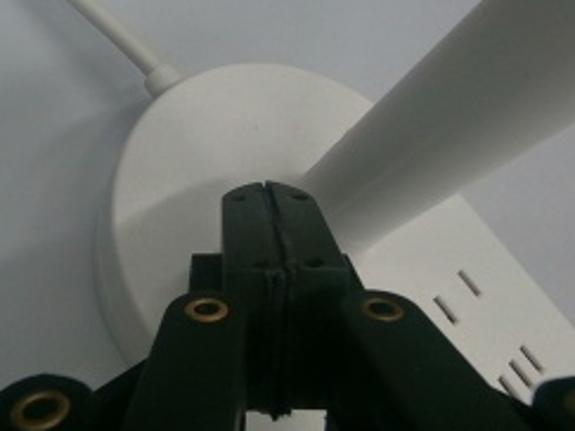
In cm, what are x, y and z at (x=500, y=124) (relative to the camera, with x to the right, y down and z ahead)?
(3.0, -1.3, 7.8)

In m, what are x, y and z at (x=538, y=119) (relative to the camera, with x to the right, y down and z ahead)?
(0.034, -0.013, 0.076)

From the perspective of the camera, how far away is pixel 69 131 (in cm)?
14.1

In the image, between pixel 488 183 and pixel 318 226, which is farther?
pixel 488 183

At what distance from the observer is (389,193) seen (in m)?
0.084

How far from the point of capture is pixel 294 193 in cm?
9.6

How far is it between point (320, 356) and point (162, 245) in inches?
1.79

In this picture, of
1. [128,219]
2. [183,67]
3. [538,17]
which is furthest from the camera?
[183,67]

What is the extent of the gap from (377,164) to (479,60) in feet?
0.066

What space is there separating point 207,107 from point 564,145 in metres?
0.199

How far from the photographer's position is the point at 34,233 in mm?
125

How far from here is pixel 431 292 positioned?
0.137m

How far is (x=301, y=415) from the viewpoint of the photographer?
0.088m

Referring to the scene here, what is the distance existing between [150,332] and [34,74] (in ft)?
0.304

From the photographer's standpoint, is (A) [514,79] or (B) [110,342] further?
(B) [110,342]

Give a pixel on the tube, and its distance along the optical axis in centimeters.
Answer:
(521,65), 7.2 centimeters

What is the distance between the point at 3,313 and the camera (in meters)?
0.114

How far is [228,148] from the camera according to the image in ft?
0.414
